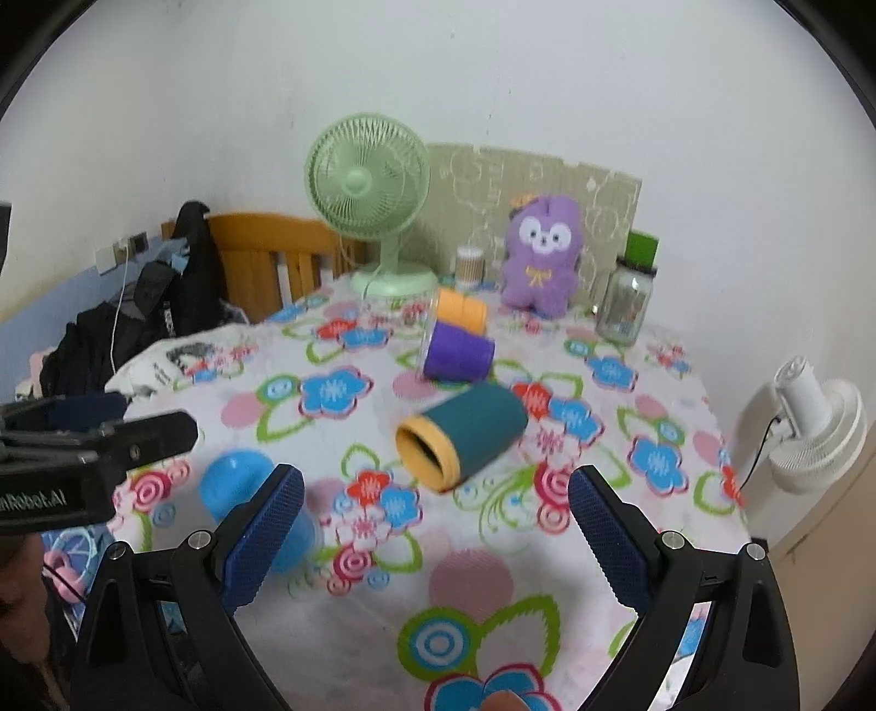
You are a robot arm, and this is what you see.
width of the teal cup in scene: 6 centimeters.
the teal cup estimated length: 12 centimeters.
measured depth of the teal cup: 25 centimeters.
